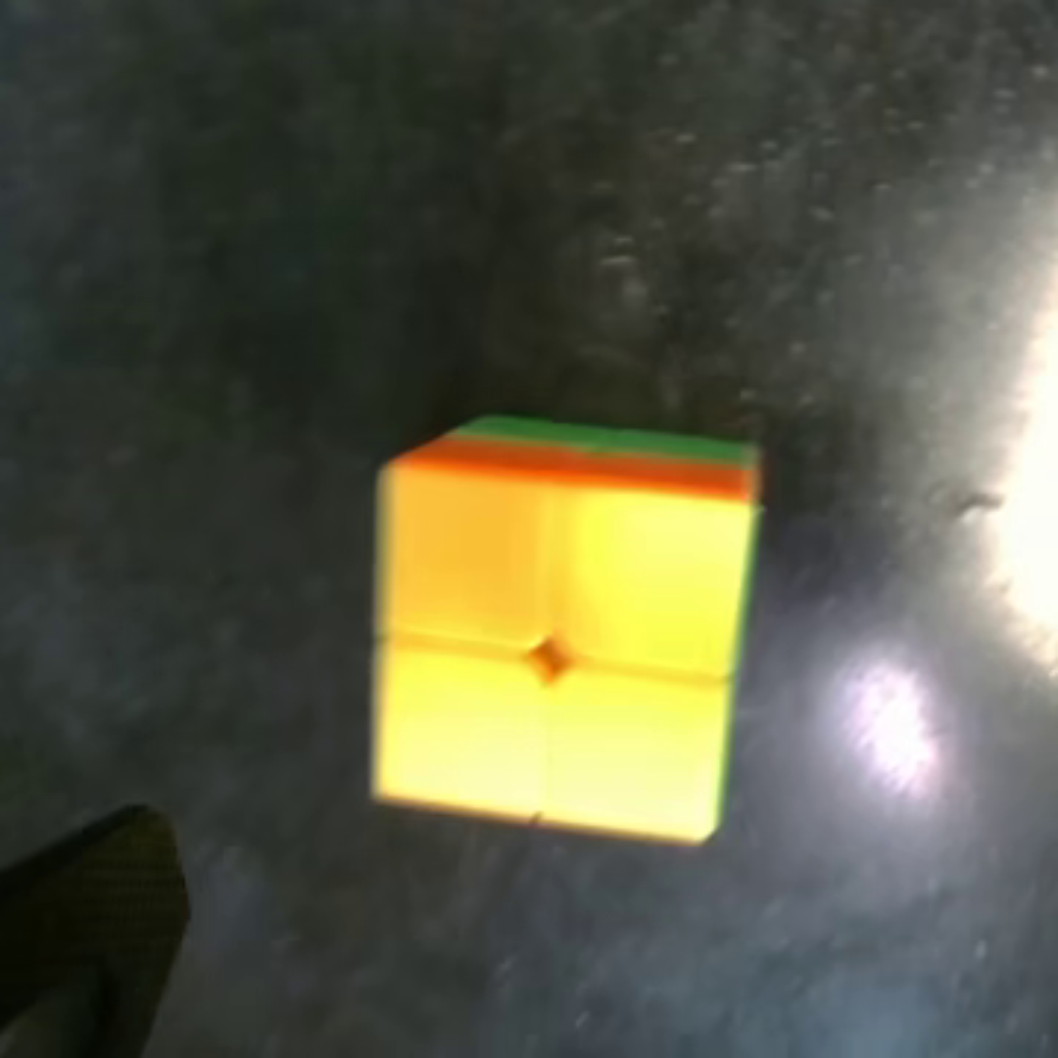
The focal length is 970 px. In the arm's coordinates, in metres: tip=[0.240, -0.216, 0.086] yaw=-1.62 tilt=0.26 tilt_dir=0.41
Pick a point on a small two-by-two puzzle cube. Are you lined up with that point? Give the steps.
Small two-by-two puzzle cube: at (562, 630)
Going straight down, the gripper lands at: (680, 682)
Gap right in the picture: about -0.017 m
Gap up in the picture: about 0.006 m
Picture right, in the arm's axes = (cos(yaw), sin(yaw)) = (cos(-1.62), sin(-1.62)) = (-0.049, -0.999)
Picture up, in the arm's axes = (-sin(yaw), cos(yaw)) = (0.999, -0.049)
Move = gap right * picture right + gap up * picture up = -0.017 * (-0.049, -0.999) + 0.006 * (0.999, -0.049) = (0.007, 0.017) m
New position = tip + move = (0.240, -0.216) + (0.007, 0.017) = (0.247, -0.199) m
Distance to move = sqrt(0.007^2 + 0.017^2) = 0.018 m
Lined up (within 0.02 m)? 0.018 < 0.02, so yes
